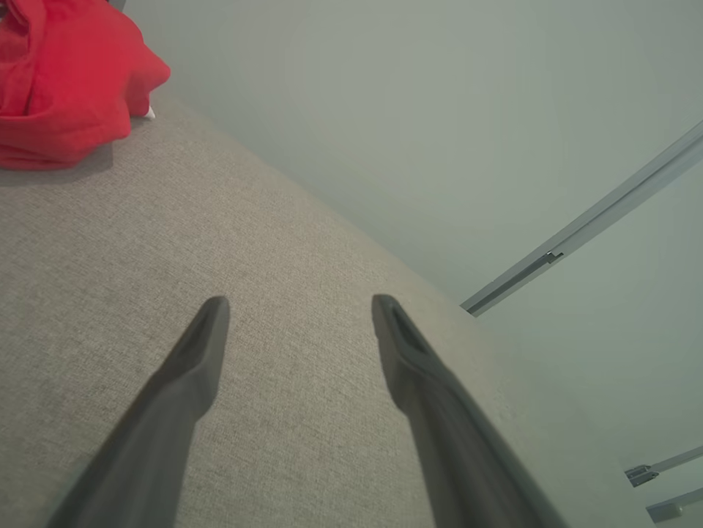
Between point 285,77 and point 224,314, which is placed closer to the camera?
point 224,314

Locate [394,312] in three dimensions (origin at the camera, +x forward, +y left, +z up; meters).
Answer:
(0.095, -0.011, -0.013)

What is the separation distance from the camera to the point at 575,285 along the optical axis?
3.004 feet

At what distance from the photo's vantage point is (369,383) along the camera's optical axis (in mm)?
269

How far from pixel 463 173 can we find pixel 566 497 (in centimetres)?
57.0

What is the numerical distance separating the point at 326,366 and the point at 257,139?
580mm

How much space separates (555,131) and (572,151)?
0.187 ft

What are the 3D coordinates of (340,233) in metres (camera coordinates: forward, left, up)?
(0.433, 0.014, 0.036)

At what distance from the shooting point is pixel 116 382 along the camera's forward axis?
152 mm

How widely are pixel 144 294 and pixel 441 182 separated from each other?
67.5 cm

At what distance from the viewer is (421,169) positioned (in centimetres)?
75.0

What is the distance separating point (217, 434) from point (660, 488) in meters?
1.65

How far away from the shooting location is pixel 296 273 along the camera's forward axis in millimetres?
300

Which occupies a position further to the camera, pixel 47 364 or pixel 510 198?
pixel 510 198

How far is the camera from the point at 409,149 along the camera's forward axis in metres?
0.73

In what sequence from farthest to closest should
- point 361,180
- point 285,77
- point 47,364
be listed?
point 361,180 → point 285,77 → point 47,364

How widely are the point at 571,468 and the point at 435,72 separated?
24.92 inches

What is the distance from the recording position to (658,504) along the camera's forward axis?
3.867 feet

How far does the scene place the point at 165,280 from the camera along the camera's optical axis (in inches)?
8.05

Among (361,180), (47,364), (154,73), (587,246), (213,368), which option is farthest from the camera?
(587,246)

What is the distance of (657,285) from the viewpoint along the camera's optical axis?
2.985 feet

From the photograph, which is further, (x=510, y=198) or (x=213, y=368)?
(x=510, y=198)

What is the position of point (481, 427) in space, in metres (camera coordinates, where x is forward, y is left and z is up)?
(0.066, -0.023, -0.030)
